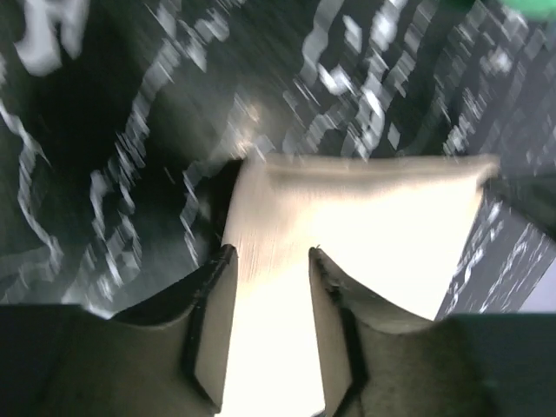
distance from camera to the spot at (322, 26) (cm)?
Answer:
That's 13.9 centimetres.
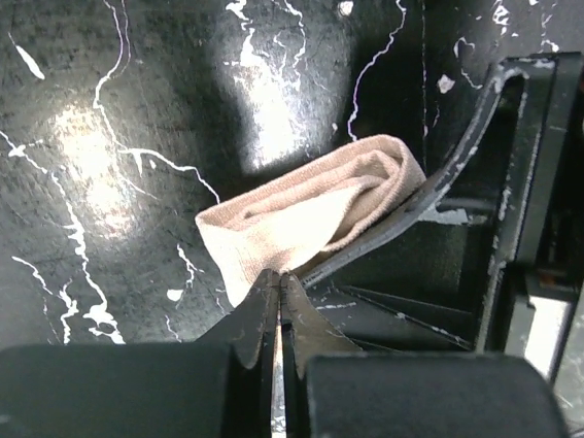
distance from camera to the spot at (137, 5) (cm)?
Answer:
That's 12.3 centimetres.
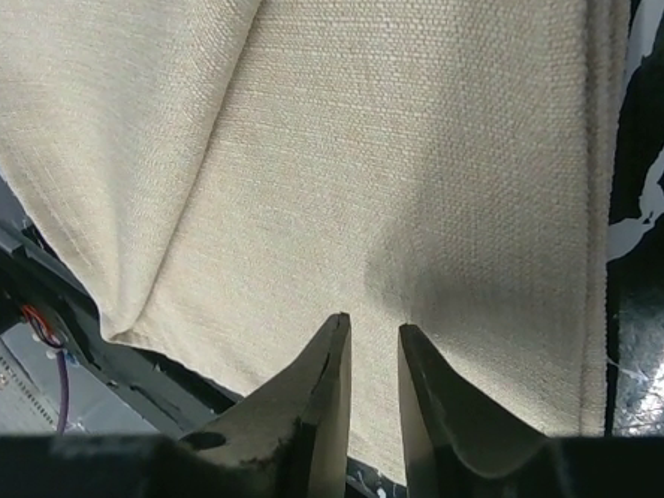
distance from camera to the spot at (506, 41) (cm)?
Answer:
That's 9.3 centimetres.
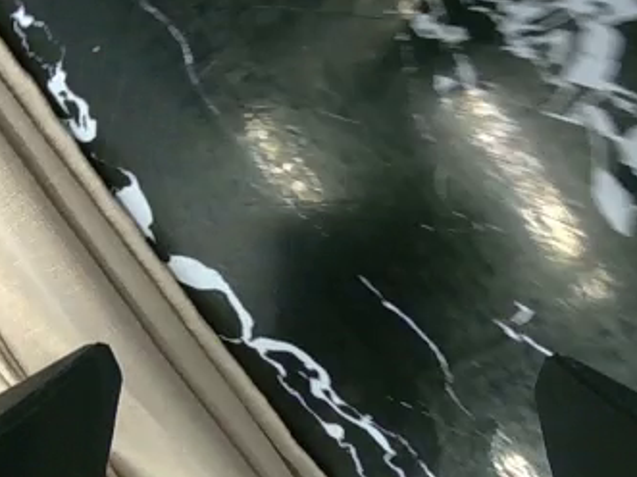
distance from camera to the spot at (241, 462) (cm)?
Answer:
That's 26.4 centimetres.
